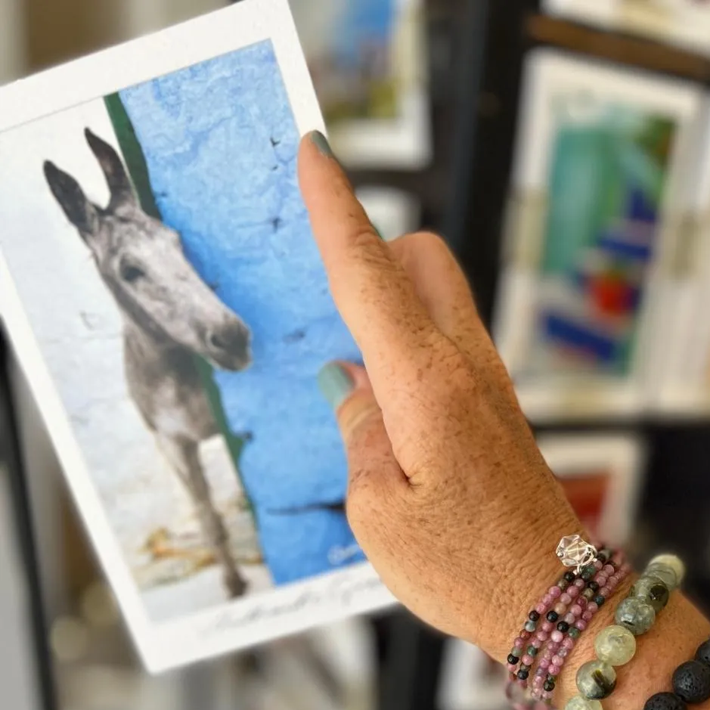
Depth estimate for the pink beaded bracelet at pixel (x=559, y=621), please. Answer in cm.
around 33.9 cm
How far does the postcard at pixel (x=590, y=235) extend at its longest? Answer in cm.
around 19.1 cm
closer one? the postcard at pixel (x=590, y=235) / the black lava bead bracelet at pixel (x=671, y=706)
the black lava bead bracelet
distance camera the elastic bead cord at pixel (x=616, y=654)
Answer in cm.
around 33.1 cm
